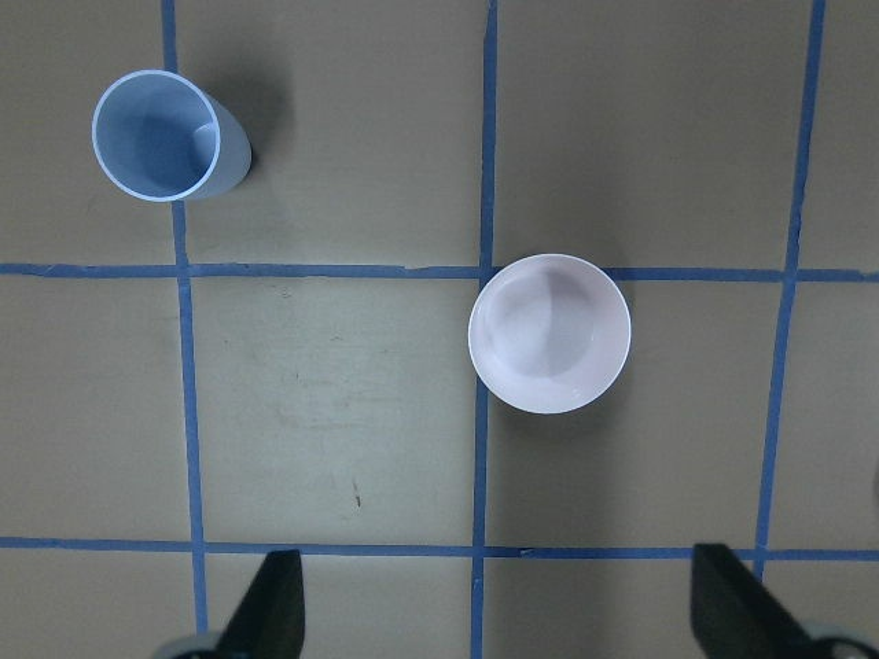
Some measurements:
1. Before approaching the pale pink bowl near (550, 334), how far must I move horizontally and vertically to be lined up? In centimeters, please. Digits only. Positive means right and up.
[6.9, 1.7]
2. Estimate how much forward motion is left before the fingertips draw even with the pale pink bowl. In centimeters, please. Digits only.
34.7
